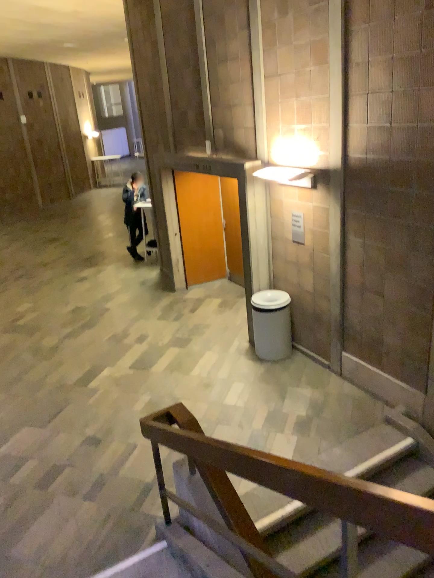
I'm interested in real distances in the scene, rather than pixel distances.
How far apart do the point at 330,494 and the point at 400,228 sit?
3.12m

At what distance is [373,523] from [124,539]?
8.92 feet

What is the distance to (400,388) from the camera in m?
4.46

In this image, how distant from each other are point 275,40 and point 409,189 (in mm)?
2056

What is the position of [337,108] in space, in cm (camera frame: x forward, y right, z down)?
(427, 107, -155)

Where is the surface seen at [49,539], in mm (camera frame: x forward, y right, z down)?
(3525, -1220, 1887)

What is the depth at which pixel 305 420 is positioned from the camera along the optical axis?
4.59m

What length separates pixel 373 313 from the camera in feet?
15.0

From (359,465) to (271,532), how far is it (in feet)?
3.61

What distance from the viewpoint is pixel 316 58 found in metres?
4.39

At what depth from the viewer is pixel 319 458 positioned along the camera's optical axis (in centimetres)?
412

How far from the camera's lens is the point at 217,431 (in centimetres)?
451

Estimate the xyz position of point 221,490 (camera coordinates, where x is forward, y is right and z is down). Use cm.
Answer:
(261, 3, 113)

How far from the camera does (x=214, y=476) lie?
8.57ft

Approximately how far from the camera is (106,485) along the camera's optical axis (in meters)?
3.98

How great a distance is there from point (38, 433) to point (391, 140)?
4203mm

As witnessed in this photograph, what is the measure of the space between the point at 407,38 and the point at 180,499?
368cm

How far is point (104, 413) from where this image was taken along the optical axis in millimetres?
4922
